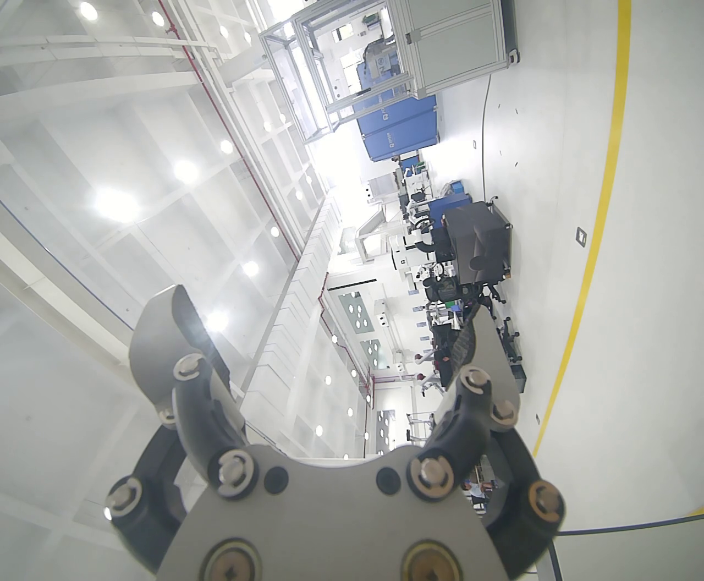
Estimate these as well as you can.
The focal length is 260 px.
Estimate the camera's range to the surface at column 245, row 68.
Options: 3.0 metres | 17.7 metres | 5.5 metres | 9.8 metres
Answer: 5.5 metres
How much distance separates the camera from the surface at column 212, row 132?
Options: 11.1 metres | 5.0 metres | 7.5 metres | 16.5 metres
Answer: 5.0 metres
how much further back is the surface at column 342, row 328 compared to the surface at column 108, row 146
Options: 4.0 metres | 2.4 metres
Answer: 4.0 metres
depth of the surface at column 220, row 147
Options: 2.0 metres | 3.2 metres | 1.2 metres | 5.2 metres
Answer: 5.2 metres
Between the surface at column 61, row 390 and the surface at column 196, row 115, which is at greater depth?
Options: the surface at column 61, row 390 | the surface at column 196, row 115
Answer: the surface at column 196, row 115
